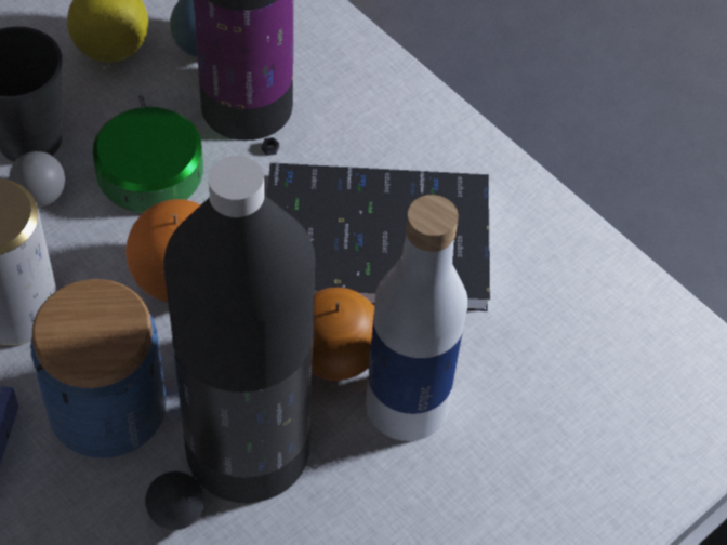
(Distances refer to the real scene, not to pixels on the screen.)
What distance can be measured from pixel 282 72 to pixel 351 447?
0.30 metres

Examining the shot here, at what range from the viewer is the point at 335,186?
1.18m

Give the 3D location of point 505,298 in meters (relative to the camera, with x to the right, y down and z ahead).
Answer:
(0.108, 0.020, 1.151)

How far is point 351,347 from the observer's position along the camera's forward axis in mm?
1060

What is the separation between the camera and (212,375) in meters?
0.91

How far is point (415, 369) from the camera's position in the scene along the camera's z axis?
99.6 centimetres

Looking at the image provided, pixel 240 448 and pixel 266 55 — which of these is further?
pixel 266 55

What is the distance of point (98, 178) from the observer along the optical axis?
117.7 centimetres

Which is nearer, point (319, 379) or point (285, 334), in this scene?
point (285, 334)

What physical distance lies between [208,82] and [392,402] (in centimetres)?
31.3

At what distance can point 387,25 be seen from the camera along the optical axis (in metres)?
2.44

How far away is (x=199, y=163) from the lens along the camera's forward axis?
3.863 feet

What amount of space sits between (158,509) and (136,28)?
424 mm

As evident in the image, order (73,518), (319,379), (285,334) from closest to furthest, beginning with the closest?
(285,334)
(73,518)
(319,379)

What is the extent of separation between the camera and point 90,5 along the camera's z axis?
121.7cm

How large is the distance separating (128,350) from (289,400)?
4.51 inches

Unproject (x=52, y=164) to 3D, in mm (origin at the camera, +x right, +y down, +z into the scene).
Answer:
(-238, -82, 1157)
